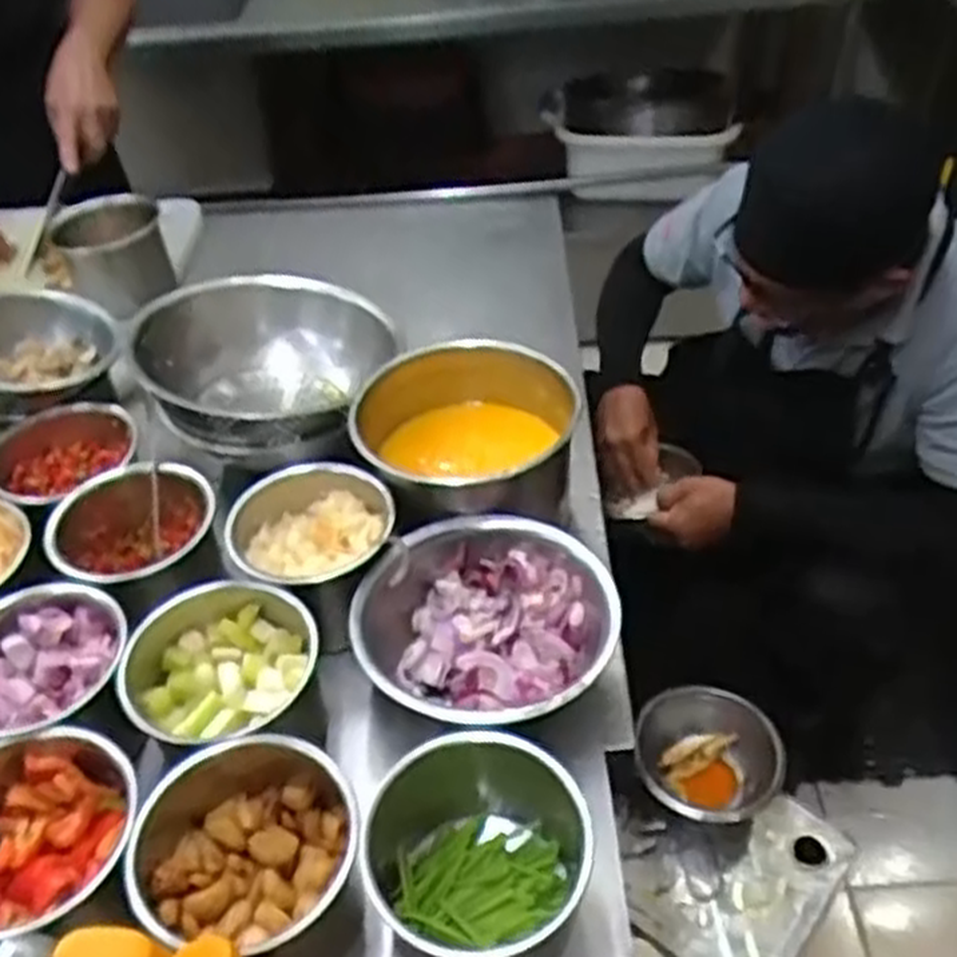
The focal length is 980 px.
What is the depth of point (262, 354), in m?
0.82
